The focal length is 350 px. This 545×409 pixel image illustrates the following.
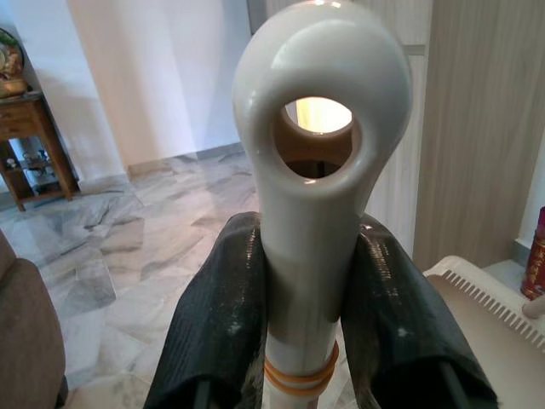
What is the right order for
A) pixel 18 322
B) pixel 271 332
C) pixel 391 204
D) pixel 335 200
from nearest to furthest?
pixel 335 200 → pixel 271 332 → pixel 18 322 → pixel 391 204

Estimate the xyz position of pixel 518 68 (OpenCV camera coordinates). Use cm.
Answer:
(64.0, -35.6, 91.8)

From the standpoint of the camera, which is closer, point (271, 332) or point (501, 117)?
point (271, 332)

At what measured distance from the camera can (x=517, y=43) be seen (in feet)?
2.915

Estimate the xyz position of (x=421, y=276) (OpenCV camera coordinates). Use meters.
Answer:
(0.030, 0.015, 0.072)

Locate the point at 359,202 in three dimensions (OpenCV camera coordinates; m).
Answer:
(0.017, 0.000, 0.070)

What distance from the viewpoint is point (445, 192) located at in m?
1.035

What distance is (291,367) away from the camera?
0.314 feet

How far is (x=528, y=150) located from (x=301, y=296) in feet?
4.121

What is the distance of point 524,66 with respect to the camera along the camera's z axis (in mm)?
922

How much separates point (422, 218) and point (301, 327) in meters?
1.065

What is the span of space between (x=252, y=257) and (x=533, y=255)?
4.102 feet

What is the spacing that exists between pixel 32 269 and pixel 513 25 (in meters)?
1.353

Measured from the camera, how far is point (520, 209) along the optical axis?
45.94 inches

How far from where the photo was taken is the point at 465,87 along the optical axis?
2.945 ft

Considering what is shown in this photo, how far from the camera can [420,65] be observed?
2.881 ft

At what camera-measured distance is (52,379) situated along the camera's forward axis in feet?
2.858

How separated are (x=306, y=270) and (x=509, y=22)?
1.075 meters

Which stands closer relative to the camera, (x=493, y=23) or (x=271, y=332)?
(x=271, y=332)

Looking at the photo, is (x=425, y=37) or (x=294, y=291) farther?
(x=425, y=37)

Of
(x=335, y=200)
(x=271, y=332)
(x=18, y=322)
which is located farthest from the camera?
(x=18, y=322)

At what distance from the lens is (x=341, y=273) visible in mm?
74
